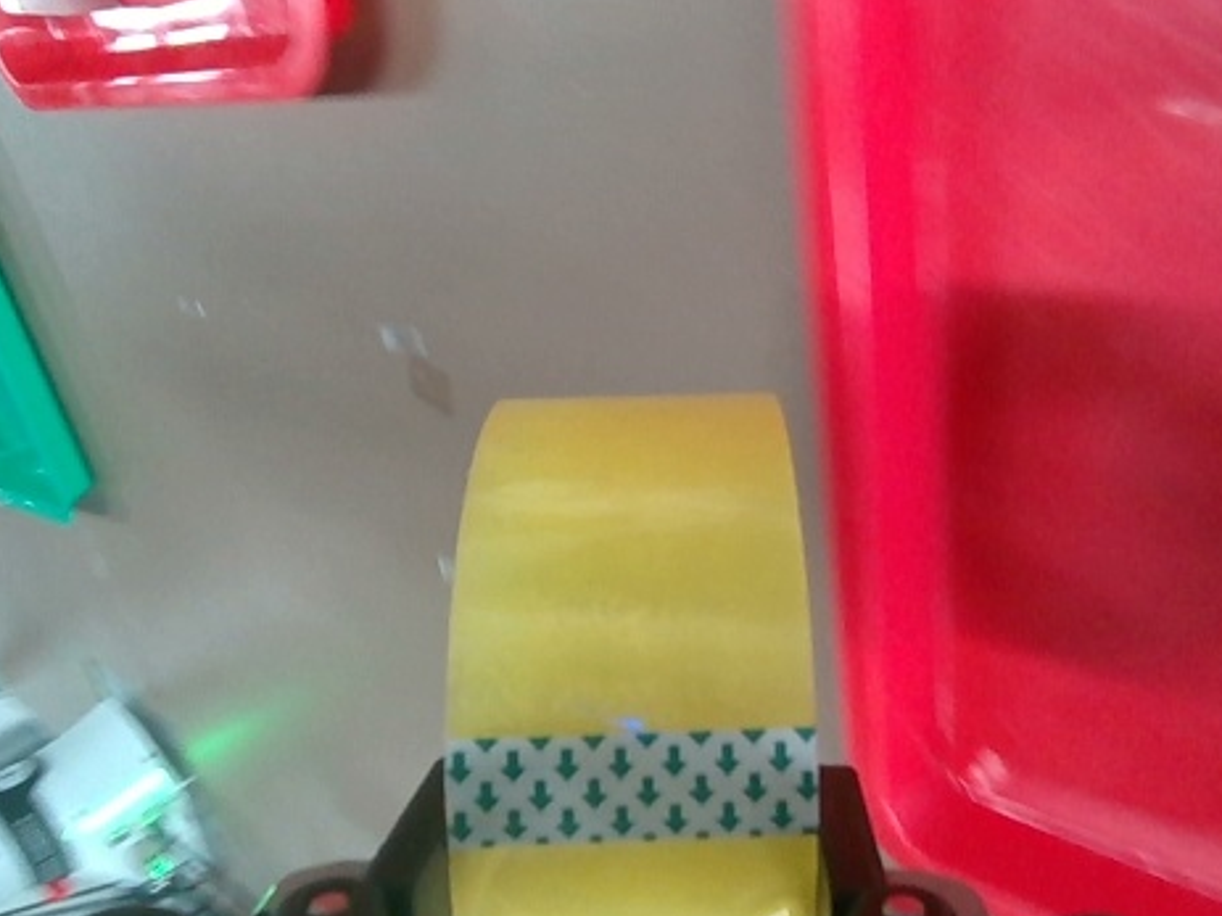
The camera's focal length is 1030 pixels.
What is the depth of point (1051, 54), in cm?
24.7
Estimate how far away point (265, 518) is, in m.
0.66
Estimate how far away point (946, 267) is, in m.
0.29
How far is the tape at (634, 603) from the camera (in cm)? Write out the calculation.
True span ≈ 4.7 cm
Opposite edges: (448, 726), (814, 709)
Span in pixels = √((814 - 448)² + (726 - 709)²) = 366 px
Depth = focal length × true span / span in pixels = 1030 × 4.7 / 366 = 13.2 cm
